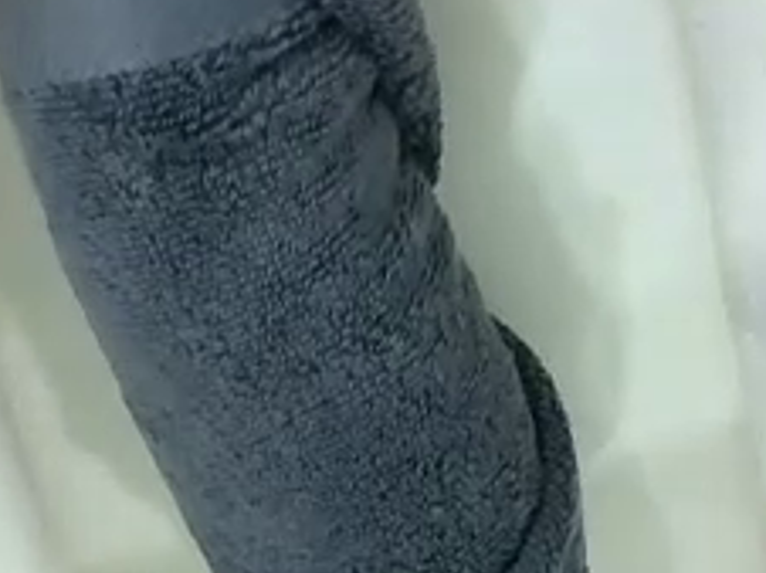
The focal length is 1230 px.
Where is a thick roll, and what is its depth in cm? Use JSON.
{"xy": [293, 259], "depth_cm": 20.3}
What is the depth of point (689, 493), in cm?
31.6
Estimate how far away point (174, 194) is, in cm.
19.5
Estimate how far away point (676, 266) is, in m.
0.29
